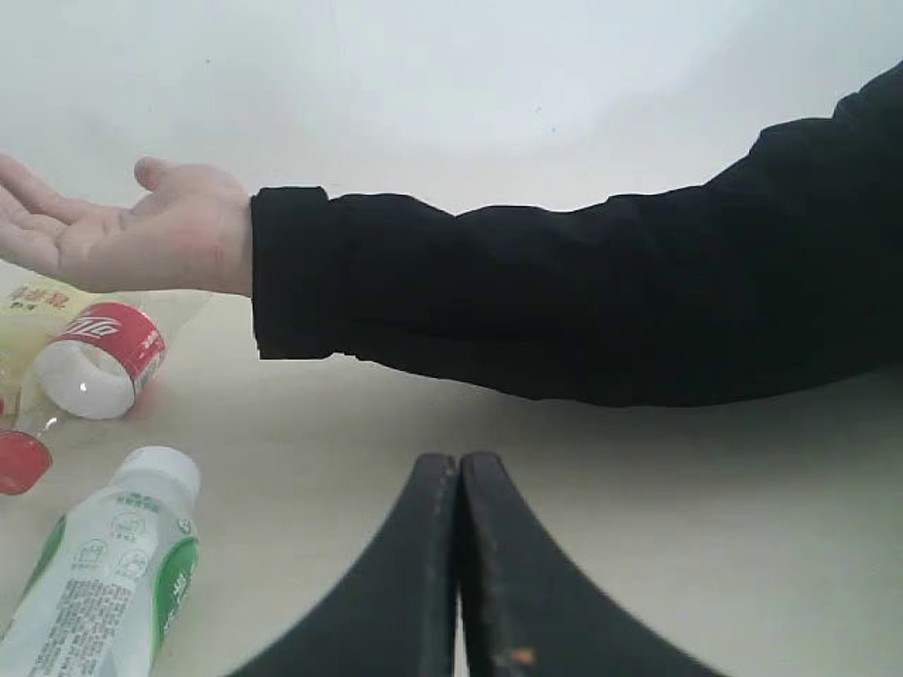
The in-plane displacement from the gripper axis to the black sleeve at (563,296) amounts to 5.1 centimeters right and 2.8 centimeters down.
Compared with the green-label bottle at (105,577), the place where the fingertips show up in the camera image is higher.
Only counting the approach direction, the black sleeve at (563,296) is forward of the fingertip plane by 19.0 centimeters.
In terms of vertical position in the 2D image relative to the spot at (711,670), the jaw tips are further up.
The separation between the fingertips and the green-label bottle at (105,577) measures 20.7 centimeters.
